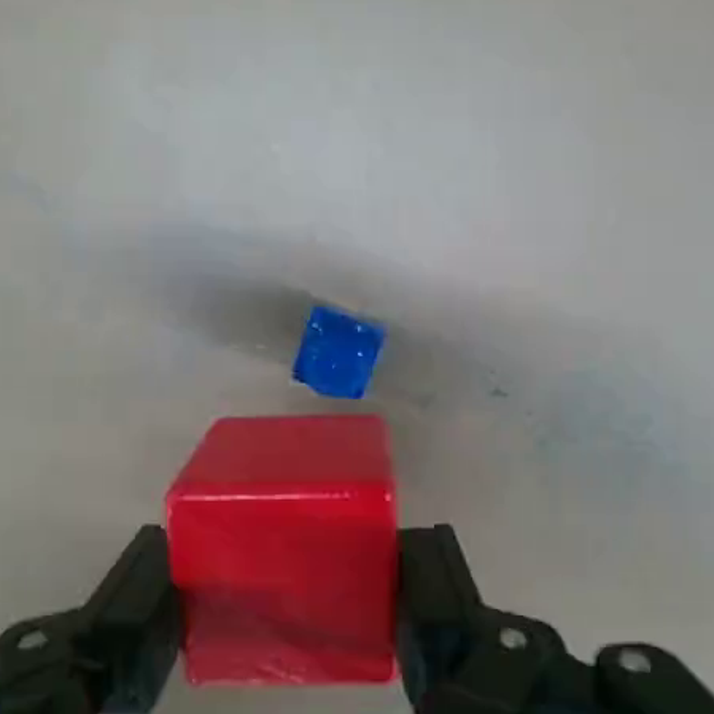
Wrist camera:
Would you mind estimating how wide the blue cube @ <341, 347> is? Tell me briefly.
Close to 3.1 centimetres.
